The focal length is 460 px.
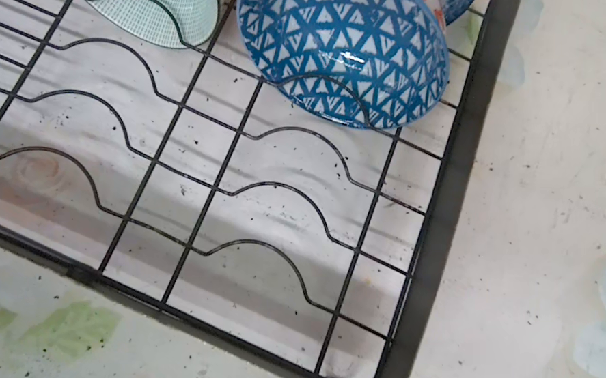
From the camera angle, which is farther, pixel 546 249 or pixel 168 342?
pixel 546 249

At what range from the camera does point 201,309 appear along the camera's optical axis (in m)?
0.272

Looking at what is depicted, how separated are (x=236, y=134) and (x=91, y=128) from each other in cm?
9.2

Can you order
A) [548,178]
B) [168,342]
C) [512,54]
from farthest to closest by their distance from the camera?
[512,54], [548,178], [168,342]

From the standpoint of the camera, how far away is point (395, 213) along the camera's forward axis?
0.278 m

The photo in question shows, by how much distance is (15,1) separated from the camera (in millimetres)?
303

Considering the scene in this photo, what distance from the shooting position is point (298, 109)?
29.5 cm

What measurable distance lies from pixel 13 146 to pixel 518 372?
33.4 centimetres

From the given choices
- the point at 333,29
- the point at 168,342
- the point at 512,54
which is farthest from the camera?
the point at 512,54

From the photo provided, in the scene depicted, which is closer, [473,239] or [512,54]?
[473,239]

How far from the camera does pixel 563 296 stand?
0.292 meters

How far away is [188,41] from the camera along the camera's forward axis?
287 millimetres

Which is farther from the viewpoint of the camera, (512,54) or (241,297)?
(512,54)

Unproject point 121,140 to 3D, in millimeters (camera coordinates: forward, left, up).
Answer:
(287, 112, 28)

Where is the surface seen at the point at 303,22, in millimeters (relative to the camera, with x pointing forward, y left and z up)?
(284, 0, 96)

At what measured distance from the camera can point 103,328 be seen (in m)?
0.267

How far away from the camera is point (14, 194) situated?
27.8 cm

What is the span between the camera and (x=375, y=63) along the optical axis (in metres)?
0.289

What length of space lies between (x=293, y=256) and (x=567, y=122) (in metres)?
0.218

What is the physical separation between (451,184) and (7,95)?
0.273 m

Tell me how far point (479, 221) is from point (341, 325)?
112mm

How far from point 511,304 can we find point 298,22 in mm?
214

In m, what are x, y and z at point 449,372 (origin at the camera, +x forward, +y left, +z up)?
(0.276, -0.090, -0.104)
